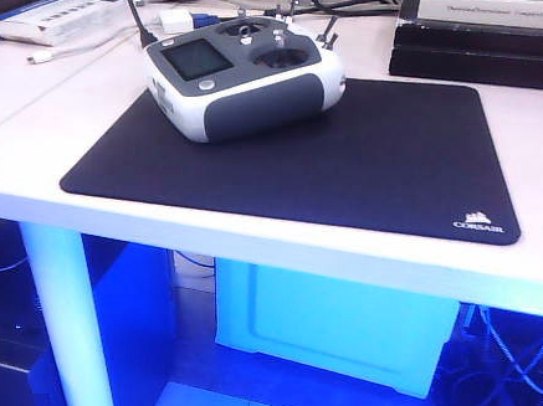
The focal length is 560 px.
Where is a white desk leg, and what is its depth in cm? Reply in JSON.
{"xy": [55, 248], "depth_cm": 54.8}
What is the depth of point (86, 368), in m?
0.675
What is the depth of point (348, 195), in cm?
39.5
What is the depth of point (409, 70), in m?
0.583
